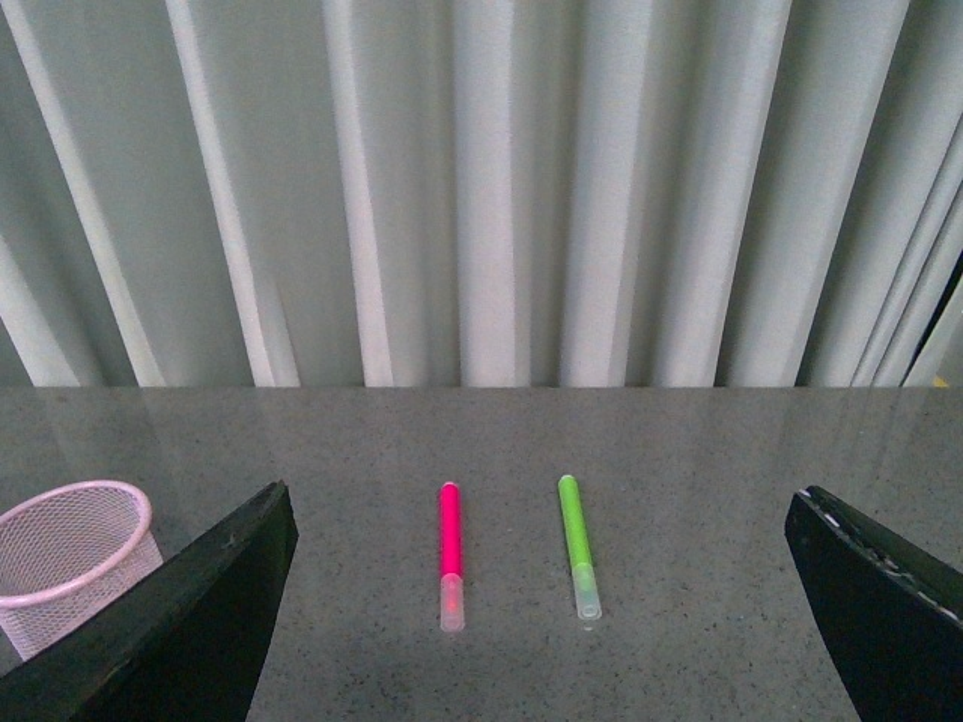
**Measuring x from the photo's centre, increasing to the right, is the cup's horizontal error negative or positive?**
negative

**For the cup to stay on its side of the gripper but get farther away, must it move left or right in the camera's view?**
left

